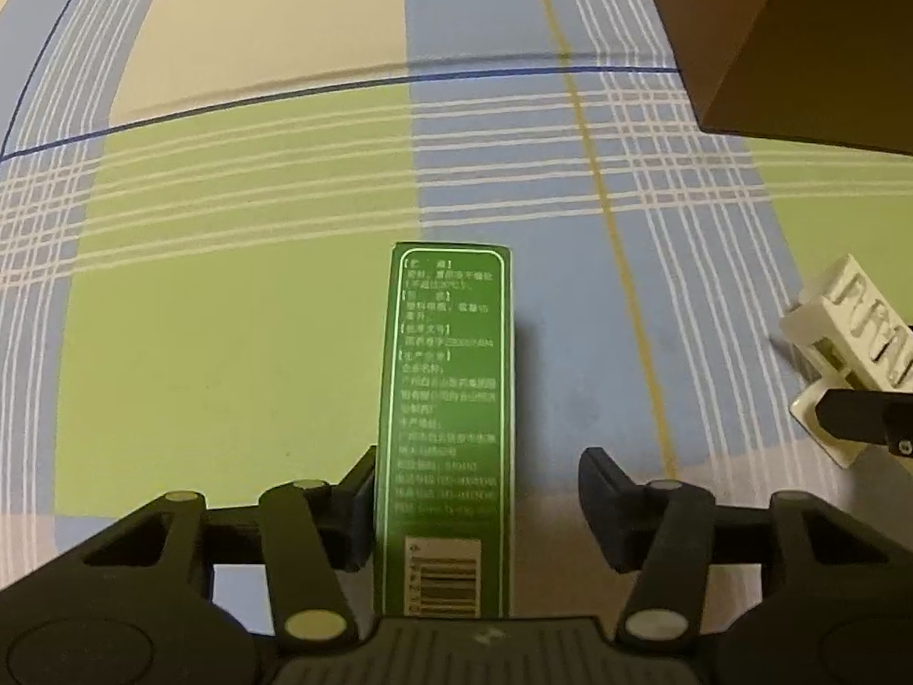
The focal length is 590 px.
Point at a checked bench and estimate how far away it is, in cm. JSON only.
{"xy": [230, 174], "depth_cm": 21.0}
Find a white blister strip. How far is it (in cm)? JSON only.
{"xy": [885, 354], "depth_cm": 15.7}
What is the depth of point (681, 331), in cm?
20.0
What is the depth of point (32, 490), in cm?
16.0
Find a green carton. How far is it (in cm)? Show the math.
Pixel: (446, 432)
Edges: (379, 428), (513, 432)
Span in pixels = √((513 - 379)² + (432 - 428)²) = 134 px
Actual span ≈ 2.9 cm
Distance from the camera = focal length × actual span / span in pixels = 590 × 2.9 / 134 = 12.8 cm
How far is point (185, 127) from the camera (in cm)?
21.6
